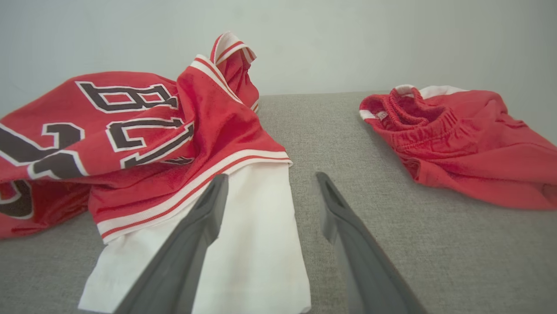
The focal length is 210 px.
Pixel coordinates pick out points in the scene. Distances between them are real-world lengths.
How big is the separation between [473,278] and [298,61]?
457 mm

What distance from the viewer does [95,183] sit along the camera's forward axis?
141 mm

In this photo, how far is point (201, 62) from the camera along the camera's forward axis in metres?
0.18

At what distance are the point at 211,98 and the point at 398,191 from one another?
17.7cm

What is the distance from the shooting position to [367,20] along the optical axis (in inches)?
15.78

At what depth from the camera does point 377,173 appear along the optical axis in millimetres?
193

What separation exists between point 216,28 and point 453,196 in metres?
0.48

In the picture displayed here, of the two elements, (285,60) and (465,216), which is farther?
(285,60)

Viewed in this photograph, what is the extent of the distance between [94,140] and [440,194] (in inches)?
10.27

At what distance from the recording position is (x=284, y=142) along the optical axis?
0.770 feet

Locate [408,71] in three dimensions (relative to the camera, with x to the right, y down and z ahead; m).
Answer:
(0.283, -0.221, 0.454)

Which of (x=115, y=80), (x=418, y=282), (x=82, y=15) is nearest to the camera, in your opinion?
(x=418, y=282)

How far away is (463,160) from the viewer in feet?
0.53

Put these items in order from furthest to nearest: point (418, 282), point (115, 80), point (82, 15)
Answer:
point (82, 15) > point (115, 80) > point (418, 282)

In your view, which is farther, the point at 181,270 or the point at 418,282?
the point at 418,282

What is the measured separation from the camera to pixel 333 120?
0.882ft

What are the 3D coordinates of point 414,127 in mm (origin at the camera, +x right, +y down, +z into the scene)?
(117, -39, 181)

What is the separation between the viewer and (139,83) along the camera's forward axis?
19.2 cm

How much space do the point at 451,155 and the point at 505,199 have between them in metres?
0.05

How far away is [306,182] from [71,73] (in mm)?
657

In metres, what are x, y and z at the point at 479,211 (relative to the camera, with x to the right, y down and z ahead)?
(0.156, 0.030, 0.159)

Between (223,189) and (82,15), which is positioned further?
(82,15)

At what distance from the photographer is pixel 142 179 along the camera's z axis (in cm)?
15.6
